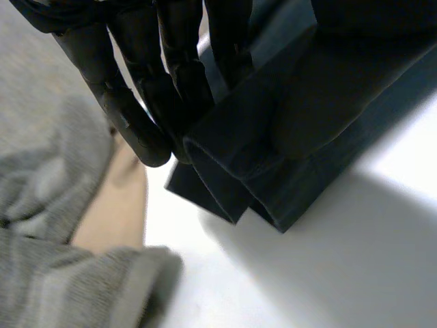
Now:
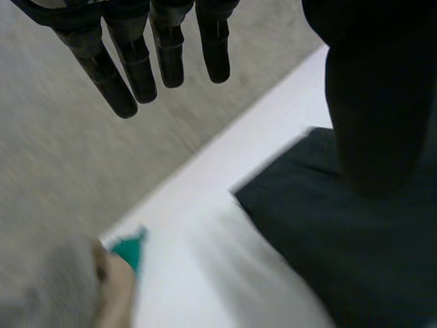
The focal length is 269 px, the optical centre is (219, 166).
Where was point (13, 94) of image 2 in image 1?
out of view
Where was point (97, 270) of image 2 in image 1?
[107, 122]
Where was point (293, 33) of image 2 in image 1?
out of view
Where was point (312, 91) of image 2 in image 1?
out of view
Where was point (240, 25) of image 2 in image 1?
out of view
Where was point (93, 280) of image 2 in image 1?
[103, 125]
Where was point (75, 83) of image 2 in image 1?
out of view
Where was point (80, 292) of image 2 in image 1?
[92, 130]
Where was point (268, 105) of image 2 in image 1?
out of view
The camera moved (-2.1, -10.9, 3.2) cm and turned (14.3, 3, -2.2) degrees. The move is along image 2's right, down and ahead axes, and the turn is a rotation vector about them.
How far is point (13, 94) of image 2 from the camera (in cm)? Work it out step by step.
In image 1: out of view, so can't triangulate
Estimated depth: about 50.1 cm
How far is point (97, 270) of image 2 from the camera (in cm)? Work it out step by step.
In image 1: (107, 122)
Lens distortion: small
With the camera's turn undone = (107, 122) rotated by (-14.3, -3, 2.2) degrees = (92, 185)
Shift in y = 185 - 270 = -85 px
Pixels from centre = 185 - 166 = 19 px
Depth = (focal length * move down - pixels from centre * move ahead) / shift = (269 * (-10.9) - 19 * 3.2) / (-85) = (-2932.1 - 60.8) / (-85) = -2992.9 / (-85) = 35.2 cm
